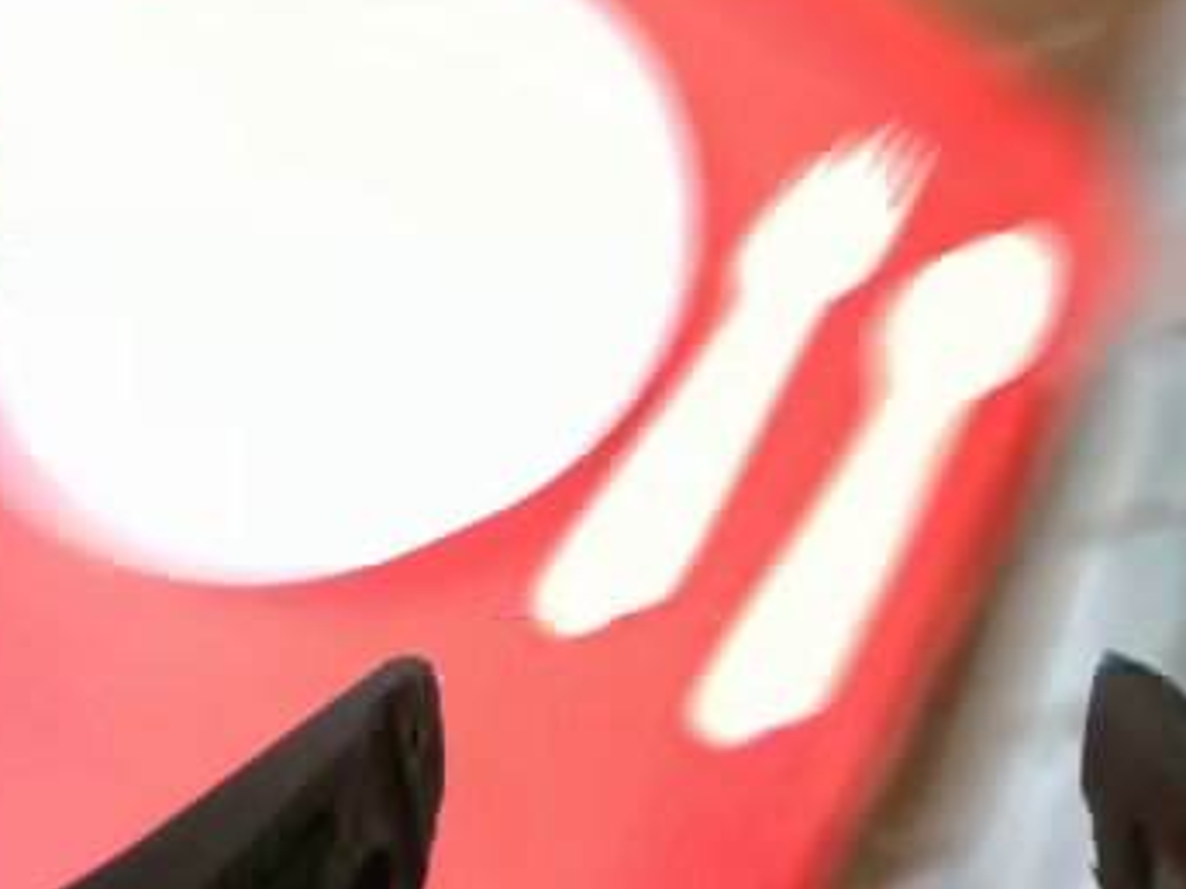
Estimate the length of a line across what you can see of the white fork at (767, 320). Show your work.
Real size ≈ 18.1 cm
Endpoints: (574, 633), (885, 132)
Size in the image = √((885 − 574)² + (633 − 132)²) = 590 px
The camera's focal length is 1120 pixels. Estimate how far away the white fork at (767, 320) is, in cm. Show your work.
Depth = focal length × real size ÷ size in the image = 1120 × 18.1 ÷ 590 = 34.4 cm
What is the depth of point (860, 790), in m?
0.299
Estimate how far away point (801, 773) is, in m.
0.303
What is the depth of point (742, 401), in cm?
32.7
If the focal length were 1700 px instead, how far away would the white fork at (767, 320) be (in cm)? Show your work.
Depth = focal length × real size ÷ size in the image = 1700 × 18.1 ÷ 590 = 52.2 cm
